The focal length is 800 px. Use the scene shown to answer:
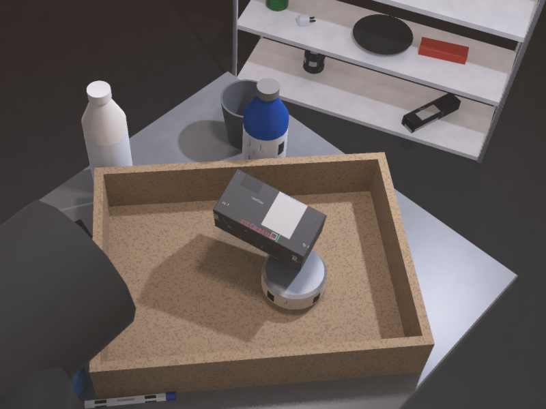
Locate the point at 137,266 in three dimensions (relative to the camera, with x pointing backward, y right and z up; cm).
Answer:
(-107.0, -18.1, -8.4)

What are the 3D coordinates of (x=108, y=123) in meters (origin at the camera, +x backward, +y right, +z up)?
(-1.034, -0.212, 0.105)

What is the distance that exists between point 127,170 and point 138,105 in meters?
1.31

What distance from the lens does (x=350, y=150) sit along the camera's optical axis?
7.482 feet

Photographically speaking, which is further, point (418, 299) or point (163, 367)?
point (418, 299)

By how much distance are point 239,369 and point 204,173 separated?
0.29m

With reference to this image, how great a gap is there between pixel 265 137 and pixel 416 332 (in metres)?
0.32

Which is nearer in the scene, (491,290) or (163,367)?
(163,367)

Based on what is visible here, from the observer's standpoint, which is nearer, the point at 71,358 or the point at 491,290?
the point at 71,358

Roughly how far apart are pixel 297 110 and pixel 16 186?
2.704 ft

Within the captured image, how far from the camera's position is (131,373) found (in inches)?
35.90

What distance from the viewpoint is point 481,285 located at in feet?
3.56

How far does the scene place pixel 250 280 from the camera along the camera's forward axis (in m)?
1.07

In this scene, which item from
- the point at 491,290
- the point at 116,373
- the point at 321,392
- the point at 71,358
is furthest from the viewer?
the point at 491,290

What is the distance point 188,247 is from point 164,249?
0.107 ft

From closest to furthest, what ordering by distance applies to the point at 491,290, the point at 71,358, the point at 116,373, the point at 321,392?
the point at 71,358
the point at 116,373
the point at 321,392
the point at 491,290

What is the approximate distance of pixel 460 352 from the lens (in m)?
1.91

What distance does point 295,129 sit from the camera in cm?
124.0

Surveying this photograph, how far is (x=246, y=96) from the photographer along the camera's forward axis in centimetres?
120.1

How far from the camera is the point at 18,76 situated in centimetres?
239.3

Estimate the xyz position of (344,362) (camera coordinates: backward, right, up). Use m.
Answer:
(-0.953, 0.085, -0.188)

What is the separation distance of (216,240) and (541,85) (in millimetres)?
1707

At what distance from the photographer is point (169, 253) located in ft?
3.56
